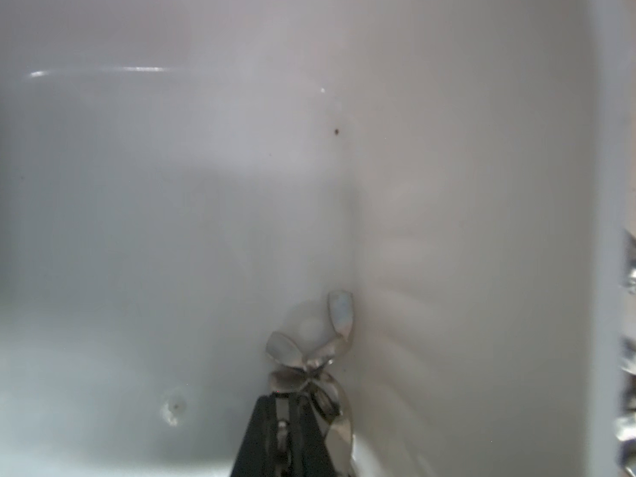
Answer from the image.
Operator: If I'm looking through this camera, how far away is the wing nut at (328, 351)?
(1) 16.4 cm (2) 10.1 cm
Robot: (2)
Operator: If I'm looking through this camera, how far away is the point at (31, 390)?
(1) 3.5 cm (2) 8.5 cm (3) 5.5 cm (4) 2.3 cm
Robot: (2)
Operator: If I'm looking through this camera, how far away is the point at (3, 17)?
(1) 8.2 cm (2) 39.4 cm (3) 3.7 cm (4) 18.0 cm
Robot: (1)
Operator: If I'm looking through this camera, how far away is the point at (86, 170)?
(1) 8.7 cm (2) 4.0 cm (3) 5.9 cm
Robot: (1)
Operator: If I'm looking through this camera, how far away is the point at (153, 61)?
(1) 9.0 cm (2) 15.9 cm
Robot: (1)
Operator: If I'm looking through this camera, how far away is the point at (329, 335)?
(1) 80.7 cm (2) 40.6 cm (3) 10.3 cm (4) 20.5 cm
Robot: (3)
